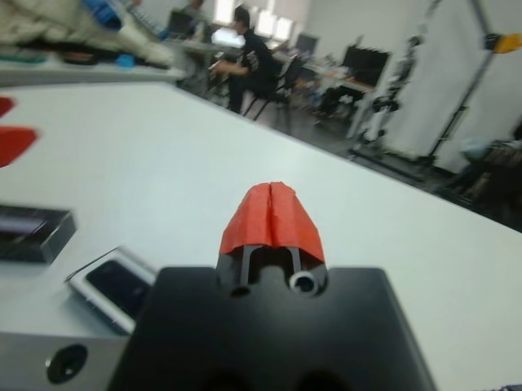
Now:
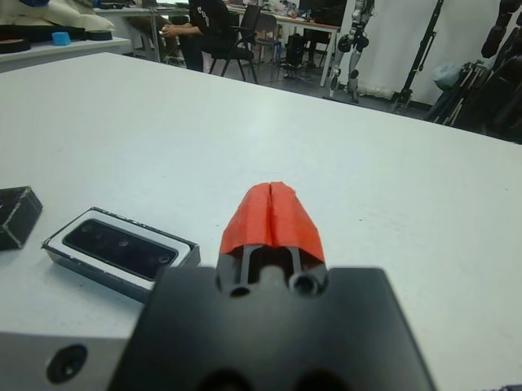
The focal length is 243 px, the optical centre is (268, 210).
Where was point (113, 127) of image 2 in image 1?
[152, 162]
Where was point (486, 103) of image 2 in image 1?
[510, 184]
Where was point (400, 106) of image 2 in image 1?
[423, 169]
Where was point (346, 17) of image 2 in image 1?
[381, 80]
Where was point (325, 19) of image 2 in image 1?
[362, 79]
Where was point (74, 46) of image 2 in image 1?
[135, 71]
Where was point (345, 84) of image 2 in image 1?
[371, 140]
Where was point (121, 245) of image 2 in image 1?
[135, 292]
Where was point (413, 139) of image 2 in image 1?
[430, 221]
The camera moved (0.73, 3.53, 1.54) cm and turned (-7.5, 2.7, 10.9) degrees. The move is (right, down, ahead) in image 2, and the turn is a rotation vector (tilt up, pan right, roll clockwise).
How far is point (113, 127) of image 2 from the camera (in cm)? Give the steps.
In image 1: (152, 162)
Lens distortion: small
With the camera's turn undone = (152, 162) rotated by (7.5, -2.7, -10.9) degrees = (123, 152)
Parallax in y = 152 - 127 = 25 px
Pixels from centre = 152 - 210 = -58 px
Depth = (focal length · move down - pixels from centre · move ahead) / parallax = (243 · 3.53 - (-58) · 1.54) / 25 = (857.79 - (-89.32)) / 25 = 947.11 / 25 = 37.9 cm
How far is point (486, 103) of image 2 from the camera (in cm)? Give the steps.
In image 1: (510, 184)
Lens distortion: too large to triangulate
Depth by eye ≈ 155.6 cm
